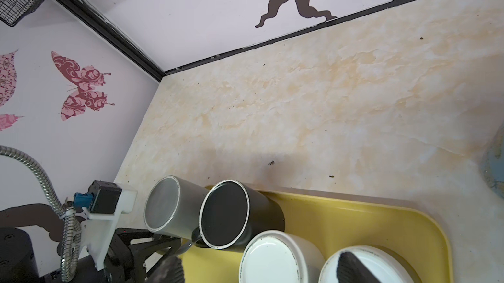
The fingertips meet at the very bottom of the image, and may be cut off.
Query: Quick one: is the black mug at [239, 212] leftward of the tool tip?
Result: yes
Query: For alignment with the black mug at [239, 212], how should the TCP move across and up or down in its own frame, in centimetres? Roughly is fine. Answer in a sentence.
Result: To center the black mug at [239, 212] on the tool axis, the gripper moves 2 cm to the left and 10 cm down.
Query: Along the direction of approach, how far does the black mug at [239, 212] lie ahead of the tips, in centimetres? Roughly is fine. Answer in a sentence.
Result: The black mug at [239, 212] lies ahead of the gripper tips, along the gripper axis, by 14 cm.
